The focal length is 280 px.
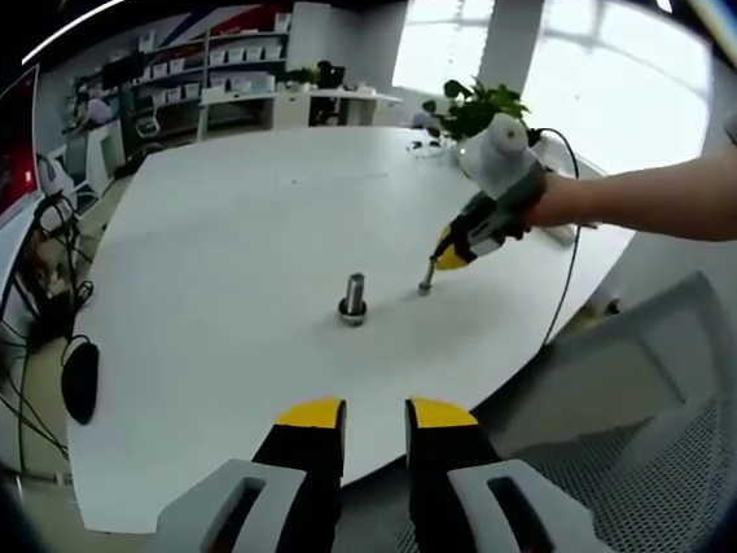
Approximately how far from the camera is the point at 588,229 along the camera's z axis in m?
0.764

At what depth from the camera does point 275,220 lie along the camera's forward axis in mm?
486

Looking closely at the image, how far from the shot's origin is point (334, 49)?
12.341ft

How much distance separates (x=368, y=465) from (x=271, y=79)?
11.333ft

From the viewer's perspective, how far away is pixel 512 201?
0.783 feet

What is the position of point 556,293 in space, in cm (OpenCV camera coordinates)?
(36.7, 3.2, 44.7)

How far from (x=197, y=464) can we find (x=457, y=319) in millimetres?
367

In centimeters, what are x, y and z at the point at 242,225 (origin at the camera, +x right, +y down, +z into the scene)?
(-23.1, -9.3, 46.3)

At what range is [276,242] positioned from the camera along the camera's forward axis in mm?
439

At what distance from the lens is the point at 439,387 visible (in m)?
0.287

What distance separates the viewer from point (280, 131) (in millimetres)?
1001

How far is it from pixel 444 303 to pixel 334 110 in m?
3.789

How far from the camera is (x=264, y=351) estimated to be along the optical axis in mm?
291

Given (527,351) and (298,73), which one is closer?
(527,351)

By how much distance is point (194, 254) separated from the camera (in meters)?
0.391

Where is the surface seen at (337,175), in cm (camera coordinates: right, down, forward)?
(-8.1, -26.3, 68.0)

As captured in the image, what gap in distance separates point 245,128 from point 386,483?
448.3cm

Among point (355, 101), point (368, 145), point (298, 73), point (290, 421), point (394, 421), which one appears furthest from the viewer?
point (355, 101)

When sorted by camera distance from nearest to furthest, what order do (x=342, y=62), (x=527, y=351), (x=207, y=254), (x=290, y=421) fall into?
(x=290, y=421)
(x=527, y=351)
(x=207, y=254)
(x=342, y=62)

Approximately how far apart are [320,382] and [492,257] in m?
0.398

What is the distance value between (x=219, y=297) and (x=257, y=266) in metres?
0.078

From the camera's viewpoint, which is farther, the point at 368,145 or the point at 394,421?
the point at 368,145

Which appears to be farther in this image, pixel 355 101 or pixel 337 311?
pixel 355 101
